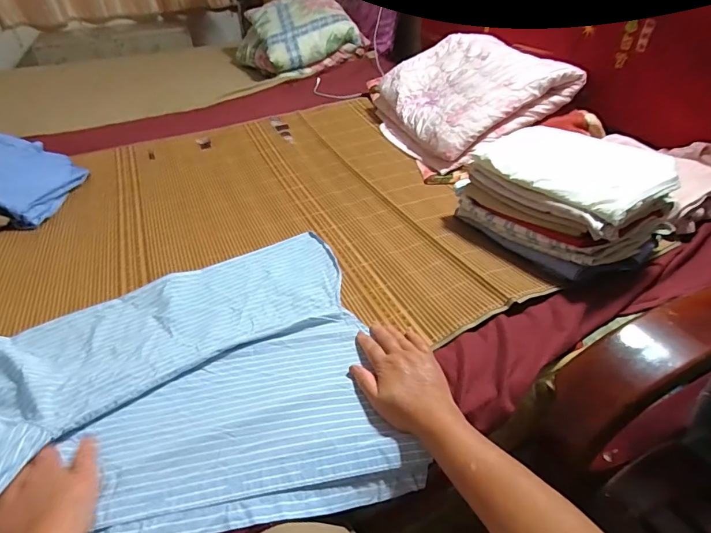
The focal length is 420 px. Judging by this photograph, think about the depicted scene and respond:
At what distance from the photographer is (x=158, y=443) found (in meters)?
0.484

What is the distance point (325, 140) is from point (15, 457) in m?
0.920

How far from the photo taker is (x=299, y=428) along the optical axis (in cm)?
50.0

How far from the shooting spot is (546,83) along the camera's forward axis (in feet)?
3.058

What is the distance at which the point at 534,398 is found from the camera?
1.855 ft

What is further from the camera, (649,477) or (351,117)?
(351,117)

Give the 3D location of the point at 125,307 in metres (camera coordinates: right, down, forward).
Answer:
(-0.357, 0.063, 0.660)

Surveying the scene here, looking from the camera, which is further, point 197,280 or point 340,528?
point 197,280

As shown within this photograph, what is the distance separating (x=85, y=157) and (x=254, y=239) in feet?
1.874

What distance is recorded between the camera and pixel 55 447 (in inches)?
18.57

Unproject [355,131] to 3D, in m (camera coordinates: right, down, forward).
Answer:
(-0.001, -0.375, 1.177)

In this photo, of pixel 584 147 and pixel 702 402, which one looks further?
pixel 584 147

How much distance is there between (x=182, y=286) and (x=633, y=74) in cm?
98.2

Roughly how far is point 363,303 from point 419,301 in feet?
0.284

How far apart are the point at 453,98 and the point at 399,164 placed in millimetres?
215

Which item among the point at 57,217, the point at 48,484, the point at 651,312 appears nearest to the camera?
the point at 48,484

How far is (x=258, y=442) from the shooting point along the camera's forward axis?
0.485 meters

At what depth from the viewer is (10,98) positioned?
1602 mm

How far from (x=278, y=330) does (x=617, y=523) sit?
485 millimetres

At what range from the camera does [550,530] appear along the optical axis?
33.2 cm

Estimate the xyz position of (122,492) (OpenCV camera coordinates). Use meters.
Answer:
(-0.242, 0.236, 0.442)

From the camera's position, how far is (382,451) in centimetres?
49.0

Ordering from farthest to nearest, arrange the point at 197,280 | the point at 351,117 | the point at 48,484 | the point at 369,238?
the point at 351,117 > the point at 369,238 > the point at 197,280 > the point at 48,484
